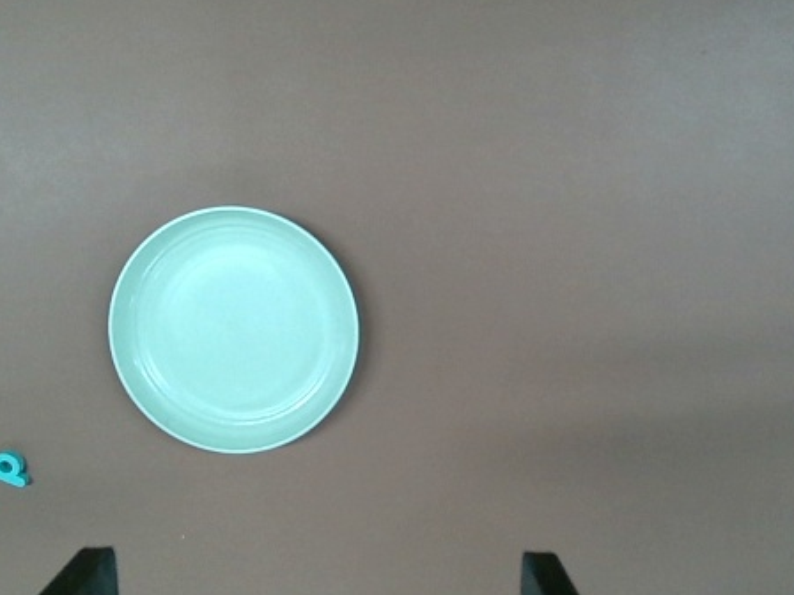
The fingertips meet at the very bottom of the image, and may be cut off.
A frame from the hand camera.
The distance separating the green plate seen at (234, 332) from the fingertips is 16.3 inches.
